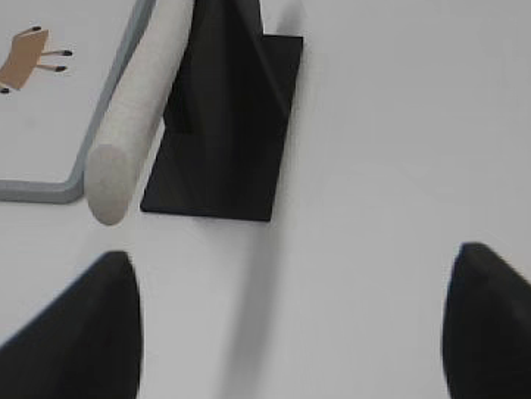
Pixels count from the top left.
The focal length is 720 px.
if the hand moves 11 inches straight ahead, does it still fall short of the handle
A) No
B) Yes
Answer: A
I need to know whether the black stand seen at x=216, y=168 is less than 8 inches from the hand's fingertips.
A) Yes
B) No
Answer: B
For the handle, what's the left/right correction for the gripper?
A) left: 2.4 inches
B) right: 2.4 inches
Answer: A
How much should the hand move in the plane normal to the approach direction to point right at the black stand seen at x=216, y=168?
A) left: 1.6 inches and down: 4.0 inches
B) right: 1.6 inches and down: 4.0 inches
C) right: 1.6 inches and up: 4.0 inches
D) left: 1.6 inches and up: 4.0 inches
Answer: A
